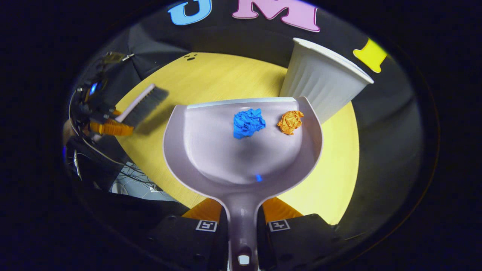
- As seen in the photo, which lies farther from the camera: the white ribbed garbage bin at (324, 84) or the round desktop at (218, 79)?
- It would be the round desktop.
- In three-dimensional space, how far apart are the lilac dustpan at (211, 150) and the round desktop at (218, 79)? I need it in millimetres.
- About 280mm, straight-line.
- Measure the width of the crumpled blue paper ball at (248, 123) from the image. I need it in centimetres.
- I'd say 4.4cm.
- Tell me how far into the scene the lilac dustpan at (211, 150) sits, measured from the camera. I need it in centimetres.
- 16.4cm or so.
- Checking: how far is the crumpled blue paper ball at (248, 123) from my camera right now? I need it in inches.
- It's roughly 6.6in from the lens.
